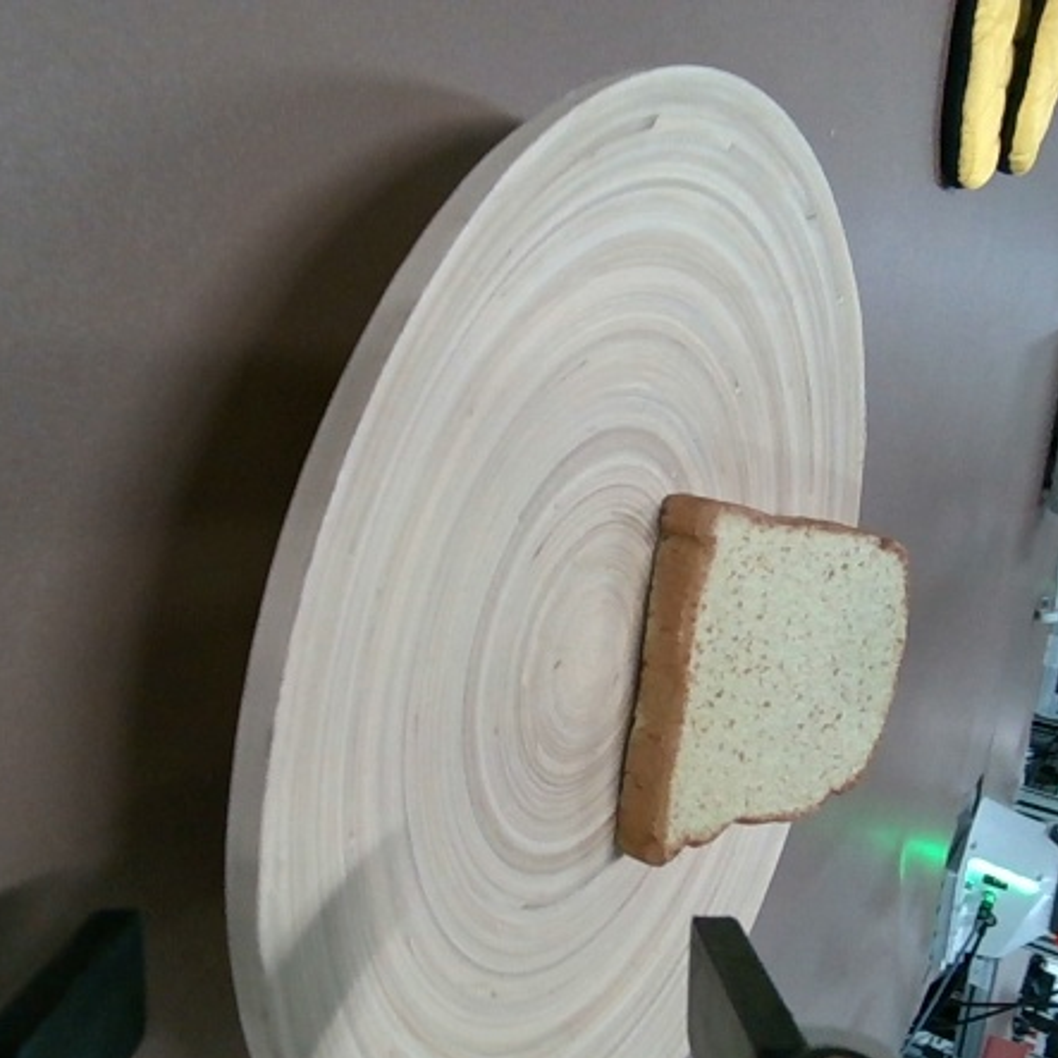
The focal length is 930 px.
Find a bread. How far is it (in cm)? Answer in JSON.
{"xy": [774, 614], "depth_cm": 30.6}
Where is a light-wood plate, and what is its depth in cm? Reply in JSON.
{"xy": [617, 328], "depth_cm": 23.1}
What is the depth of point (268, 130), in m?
0.16
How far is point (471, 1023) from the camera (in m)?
0.23
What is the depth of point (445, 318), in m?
0.15
